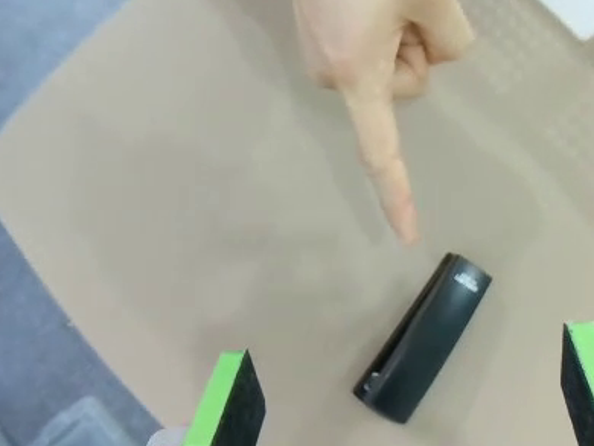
### Answer this for the image: the stapler @ (424, 335) closer to the camera than the surface at (99, 305)?
Yep

### Camera-wise, the surface at (40, 407) or the surface at (574, 318), which is closer?
surface at (574, 318)

### How far are the surface at (5, 347) and the surface at (195, 277) from each other (meters)?
1.223

